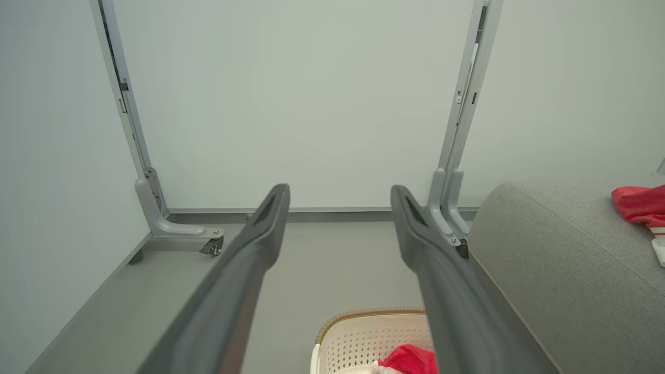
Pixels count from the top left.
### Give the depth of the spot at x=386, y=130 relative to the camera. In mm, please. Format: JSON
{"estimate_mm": 809}

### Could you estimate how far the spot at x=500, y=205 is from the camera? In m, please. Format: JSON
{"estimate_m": 0.600}

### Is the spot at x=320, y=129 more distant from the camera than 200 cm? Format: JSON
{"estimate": false}

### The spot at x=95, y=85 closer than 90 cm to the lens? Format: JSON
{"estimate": true}

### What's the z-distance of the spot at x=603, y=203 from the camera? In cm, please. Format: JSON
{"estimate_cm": 46.7}

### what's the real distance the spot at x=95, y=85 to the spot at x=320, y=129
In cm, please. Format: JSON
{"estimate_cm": 54.7}

